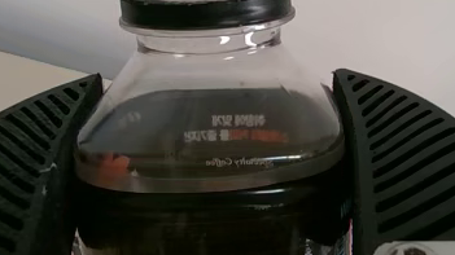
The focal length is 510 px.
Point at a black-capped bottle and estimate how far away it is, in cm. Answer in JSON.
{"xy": [213, 206], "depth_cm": 8.7}
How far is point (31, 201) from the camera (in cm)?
8.5
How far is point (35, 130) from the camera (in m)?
0.101
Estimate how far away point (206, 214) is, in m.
0.087
